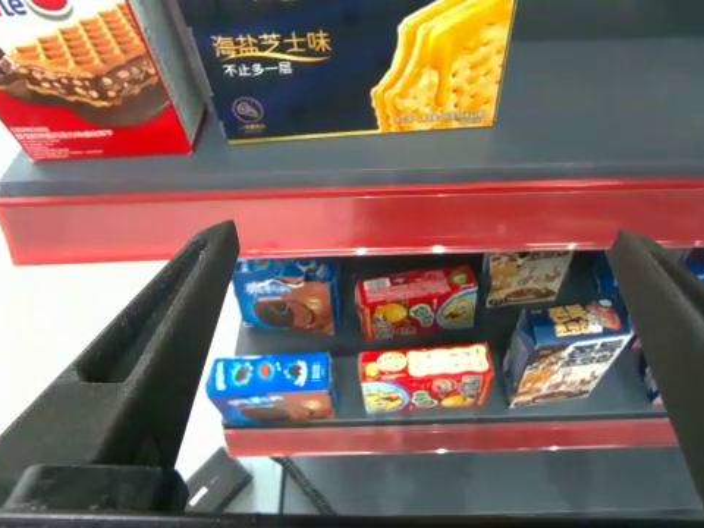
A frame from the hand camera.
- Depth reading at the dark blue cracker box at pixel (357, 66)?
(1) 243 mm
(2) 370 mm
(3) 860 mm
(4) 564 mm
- 1
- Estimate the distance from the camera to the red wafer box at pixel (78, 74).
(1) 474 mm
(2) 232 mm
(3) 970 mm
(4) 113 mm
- 2
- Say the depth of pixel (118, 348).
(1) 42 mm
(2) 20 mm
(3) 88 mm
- 3
